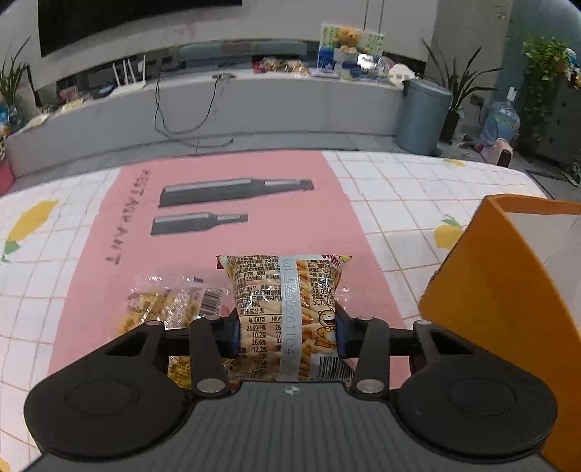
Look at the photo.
Find the depth of the yellow printed snack packet seen at [287, 309]. 4.6 inches
Find how much deeper the surface at [288, 166] is than the surface at [271, 319] in this image. 8.4 inches
Find the distance between the pink mat seen at [225, 240] and the yellow printed snack packet seen at [287, 309]. 5.4 inches
Depth to the surface at [356, 262], please. 9.0 inches
From the camera, how far is the pink mat seen at [225, 240]? 9.3 inches
nearer the camera? the surface at [262, 137] or the surface at [331, 373] the surface at [331, 373]
Roughly how far is the surface at [331, 373] from the surface at [288, 166] in the actual scene? 10.4 inches
Which of the surface at [383, 228] and the surface at [505, 328] is at the greater distance from the camera? the surface at [383, 228]
